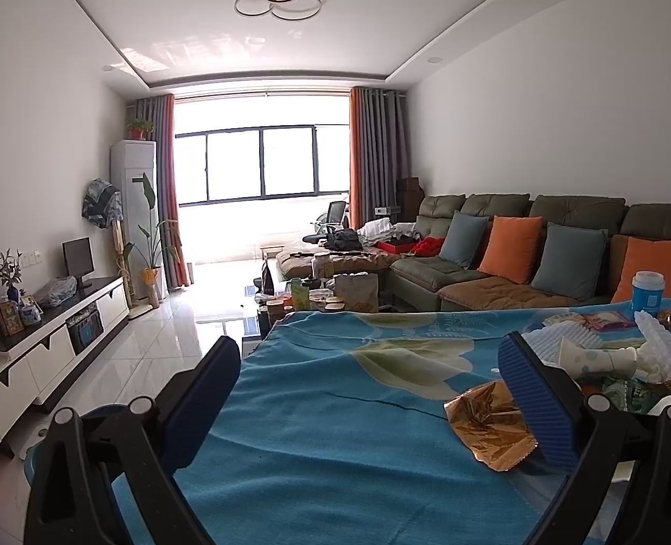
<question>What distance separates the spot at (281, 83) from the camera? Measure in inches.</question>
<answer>126.2 in</answer>
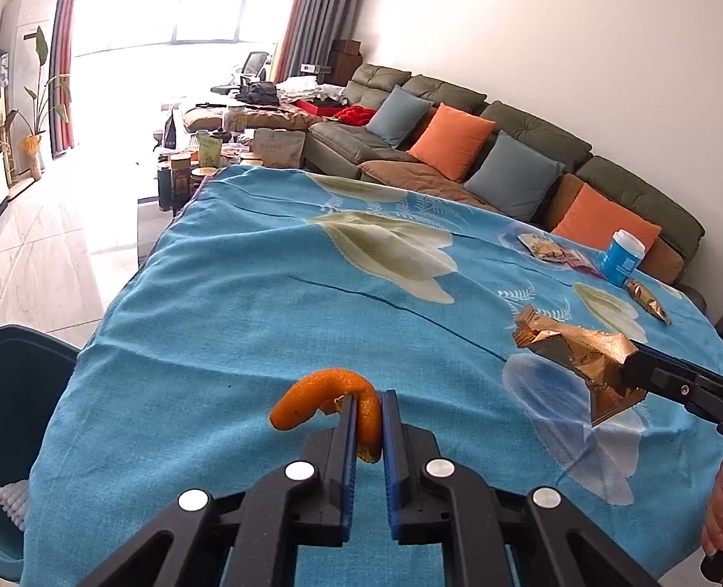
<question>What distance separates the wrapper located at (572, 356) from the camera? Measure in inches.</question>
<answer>6.4 in</answer>
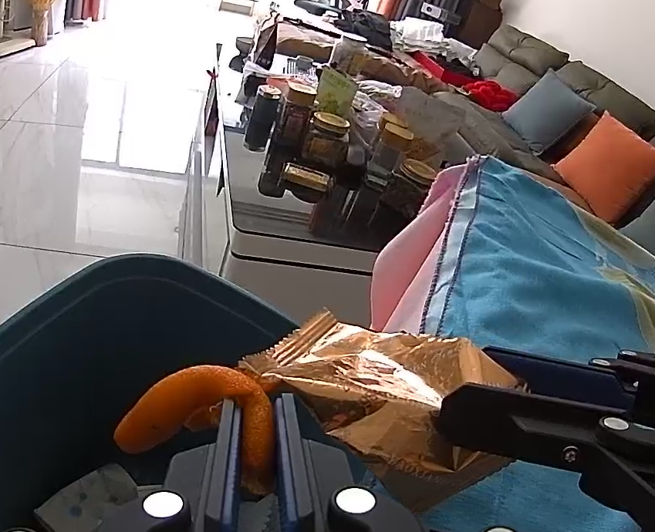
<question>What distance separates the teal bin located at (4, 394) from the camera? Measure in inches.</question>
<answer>7.2 in</answer>
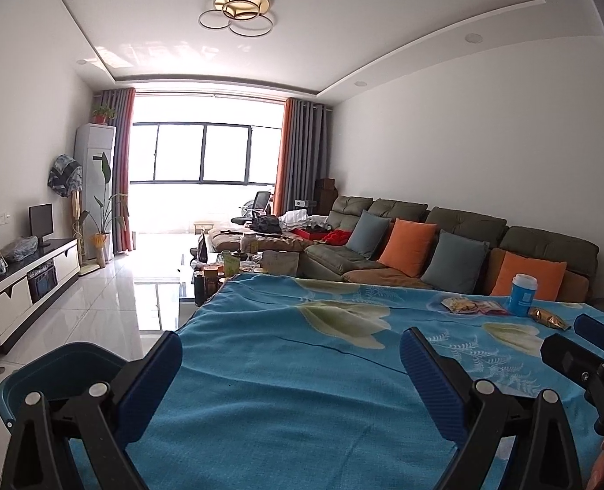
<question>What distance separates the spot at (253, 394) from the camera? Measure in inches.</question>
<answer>7.9 in</answer>
